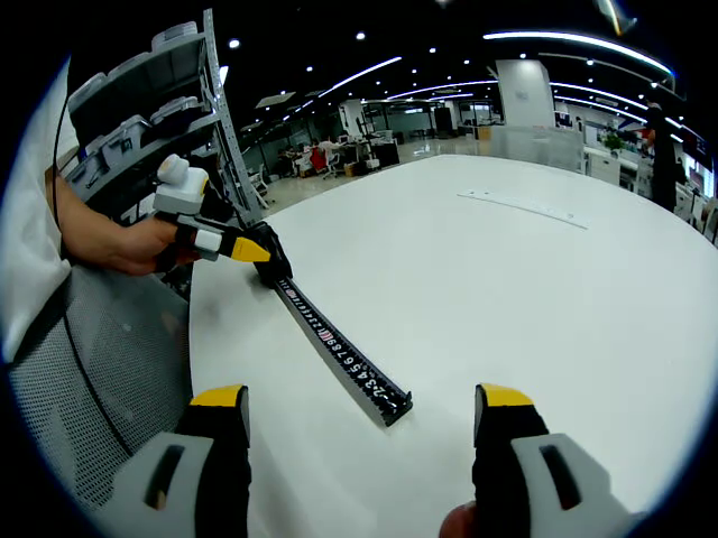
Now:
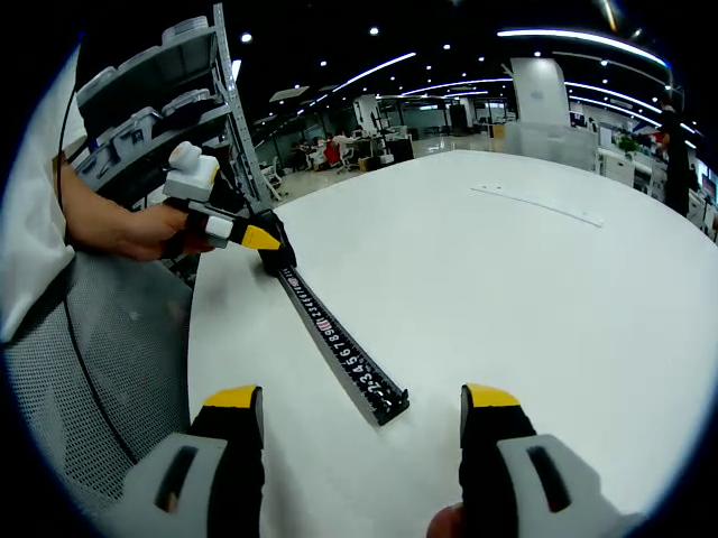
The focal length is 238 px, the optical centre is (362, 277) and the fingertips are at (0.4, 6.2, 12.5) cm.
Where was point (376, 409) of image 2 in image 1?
[383, 411]
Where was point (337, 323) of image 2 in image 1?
[338, 333]
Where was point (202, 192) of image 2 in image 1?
[191, 205]
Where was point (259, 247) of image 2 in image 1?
[251, 259]
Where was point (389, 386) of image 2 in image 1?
[393, 389]
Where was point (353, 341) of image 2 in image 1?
[356, 349]
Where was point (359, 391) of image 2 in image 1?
[365, 396]
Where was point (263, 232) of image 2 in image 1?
[252, 244]
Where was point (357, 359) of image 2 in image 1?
[360, 366]
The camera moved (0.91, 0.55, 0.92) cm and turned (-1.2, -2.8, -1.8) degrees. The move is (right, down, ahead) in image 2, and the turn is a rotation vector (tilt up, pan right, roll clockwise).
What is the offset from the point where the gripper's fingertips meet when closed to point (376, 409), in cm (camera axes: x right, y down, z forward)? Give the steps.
In image 1: (383, 411)
Lens distortion: significant, but it mostly cancels in the depth
Corrected for the turn = (383, 411) rotated by (1.2, 2.8, 1.8) degrees = (390, 406)
Shift in x = 390 - 376 = 14 px
Pixels from centre = 390 - 362 = 28 px
Depth = (focal length · move right - pixels from centre · move ahead) / shift = (238 · 0.91 - 28 · 0.92) / 14 = (216.58 - 25.76) / 14 = 190.82 / 14 = 13.6 cm
Right of the camera ≈ 0.9 cm
Down from the camera ≈ 8.5 cm
Offset = (right, down, depth) - fingertips = (0.9, 8.5, 13.6) - (0.4, 6.2, 12.5) = (0.5, 2.3, 1.1) cm
Between the fingers? no
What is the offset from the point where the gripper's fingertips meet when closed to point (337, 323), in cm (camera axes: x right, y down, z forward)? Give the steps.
In image 1: (338, 333)
Lens distortion: small
Corrected for the turn = (338, 333) rotated by (1.2, 2.8, 1.8) degrees = (348, 327)
Shift in x = 348 - 337 = 11 px
Pixels from centre = 348 - 362 = -14 px
Depth = (focal length · move right - pixels from centre · move ahead) / shift = (238 · 0.91 - (-14) · 0.92) / 11 = (216.58 - (-12.88)) / 11 = 229.46 / 11 = 20.9 cm
Right of the camera = (x - centre x) · depth / focal length = (337 - 362) · 20.9 / 238 = -2.2 cm
Down from the camera = (y - centre y) · depth / focal length = (323 - 277) · 20.9 / 238 = 4.0 cm
Offset = (right, down, depth) - fingertips = (-2.2, 4.0, 20.9) - (0.4, 6.2, 12.5) = (-2.6, -2.2, 8.4) cm
Between the fingers? no
